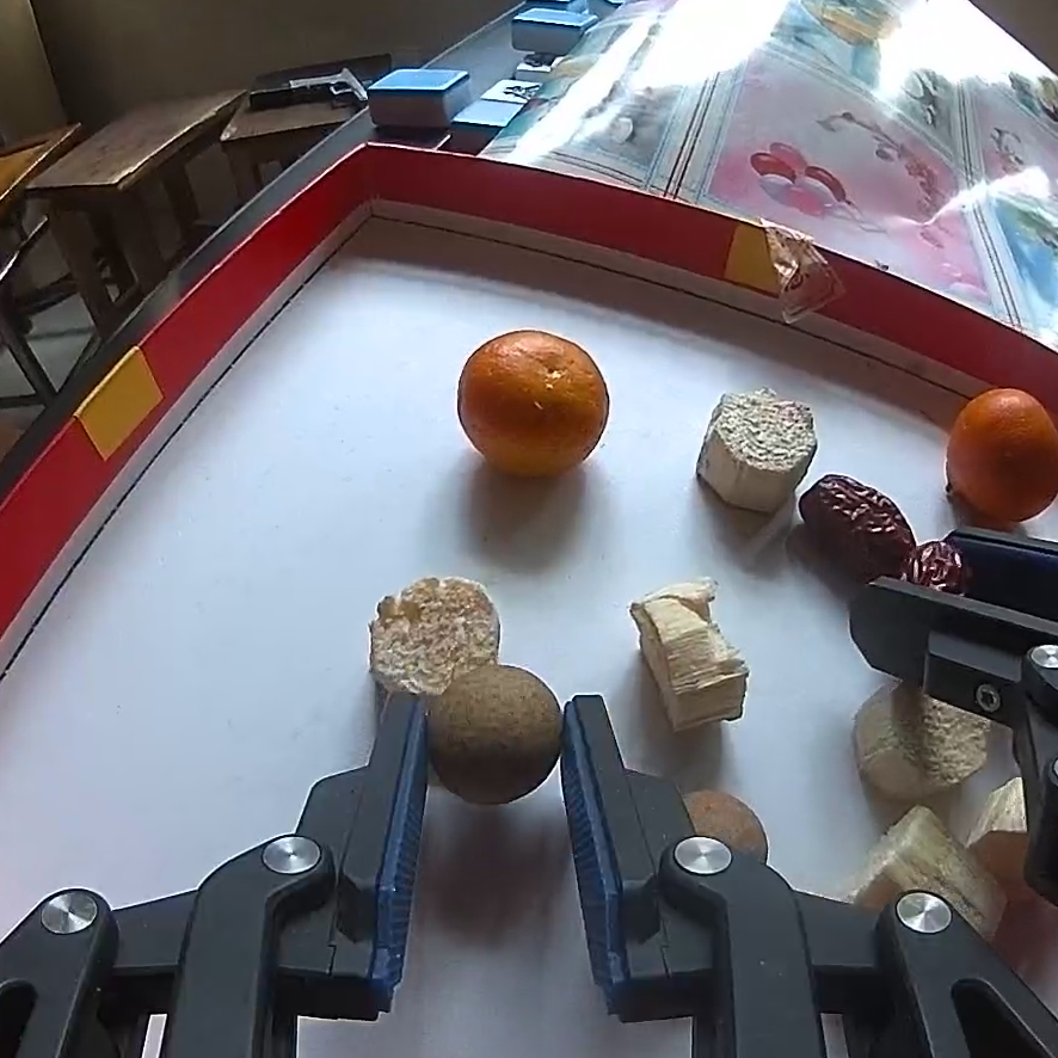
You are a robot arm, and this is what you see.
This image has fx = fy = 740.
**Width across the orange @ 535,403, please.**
32 mm.

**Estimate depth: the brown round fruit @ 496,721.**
113 mm.

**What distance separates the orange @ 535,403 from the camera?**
150 mm.

